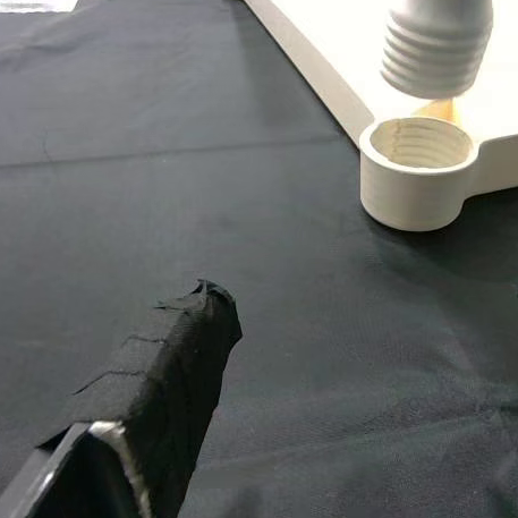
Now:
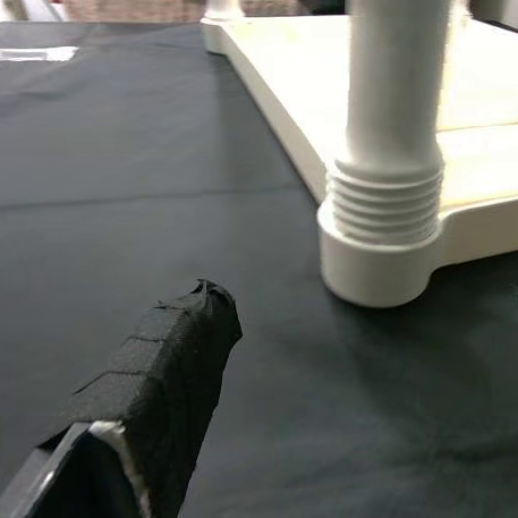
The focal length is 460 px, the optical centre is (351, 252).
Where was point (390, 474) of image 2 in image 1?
[437, 425]
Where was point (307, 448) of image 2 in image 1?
[351, 400]
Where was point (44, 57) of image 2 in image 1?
[46, 8]
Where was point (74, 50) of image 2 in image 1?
[77, 0]
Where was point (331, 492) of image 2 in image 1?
[378, 443]
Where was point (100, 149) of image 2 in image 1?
[115, 102]
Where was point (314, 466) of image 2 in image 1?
[359, 418]
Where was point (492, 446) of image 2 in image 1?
out of view
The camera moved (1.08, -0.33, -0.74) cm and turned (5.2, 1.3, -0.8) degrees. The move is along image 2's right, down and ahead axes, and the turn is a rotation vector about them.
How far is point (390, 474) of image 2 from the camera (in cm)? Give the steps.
Match in image 1: (437, 425)
Lens distortion: small
Without the rotation = (437, 425) rotated by (-5.2, -1.3, 0.8) degrees = (427, 475)
Disparity in x = 427 - 390 = 37 px
Pixels from centre = 427 - 351 = 76 px
Depth = (focal length * move right - pixels from centre * move ahead) / disparity = (460 * 1.08 - 76 * (-0.74)) / 37 = (496.8 - (-56.24)) / 37 = 553.04 / 37 = 14.9 cm
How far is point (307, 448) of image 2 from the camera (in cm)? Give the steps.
Match in image 1: (351, 400)
Lens distortion: small
Without the rotation = (351, 400) rotated by (-5.2, -1.3, 0.8) degrees = (338, 448)
Disparity in x = 338 - 307 = 31 px
Pixels from centre = 338 - 351 = -13 px
Depth = (focal length * move right - pixels from centre * move ahead) / disparity = (460 * 1.08 - (-13) * (-0.74)) / 31 = (496.8 - 9.62) / 31 = 487.18 / 31 = 15.7 cm
